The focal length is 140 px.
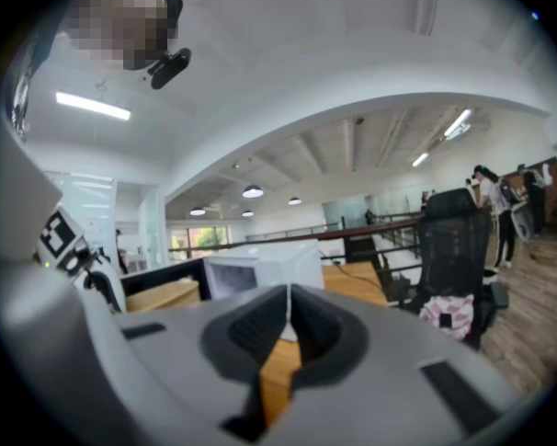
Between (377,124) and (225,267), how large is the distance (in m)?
4.791

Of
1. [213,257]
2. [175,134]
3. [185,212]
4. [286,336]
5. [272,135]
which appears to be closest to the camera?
[286,336]

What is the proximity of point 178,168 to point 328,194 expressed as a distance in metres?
5.653

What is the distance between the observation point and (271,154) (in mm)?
4484

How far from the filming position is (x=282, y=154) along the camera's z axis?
4.516m

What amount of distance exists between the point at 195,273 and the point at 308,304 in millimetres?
564

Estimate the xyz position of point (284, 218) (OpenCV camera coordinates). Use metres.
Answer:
(0.286, -0.222, 6.613)

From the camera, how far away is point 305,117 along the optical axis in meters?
1.159

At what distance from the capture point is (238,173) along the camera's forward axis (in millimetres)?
5161

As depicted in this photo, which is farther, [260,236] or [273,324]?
[260,236]

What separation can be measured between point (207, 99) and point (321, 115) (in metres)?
2.518

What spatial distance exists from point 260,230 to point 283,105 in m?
6.124

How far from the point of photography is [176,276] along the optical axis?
1.356 feet

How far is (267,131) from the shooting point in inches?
54.08

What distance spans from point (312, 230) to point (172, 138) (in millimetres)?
5963

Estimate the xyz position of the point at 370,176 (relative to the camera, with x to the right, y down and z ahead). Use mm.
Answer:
(4083, -2062, 5157)

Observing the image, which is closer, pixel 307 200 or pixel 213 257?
pixel 213 257

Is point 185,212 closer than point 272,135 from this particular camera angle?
No

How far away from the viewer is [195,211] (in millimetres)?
5012

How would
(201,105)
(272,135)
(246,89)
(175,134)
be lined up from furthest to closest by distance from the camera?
(175,134), (201,105), (246,89), (272,135)

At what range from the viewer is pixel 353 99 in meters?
0.926

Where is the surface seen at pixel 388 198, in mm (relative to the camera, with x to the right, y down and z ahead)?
(4734, -1036, 4875)

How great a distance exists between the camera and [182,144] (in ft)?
8.046
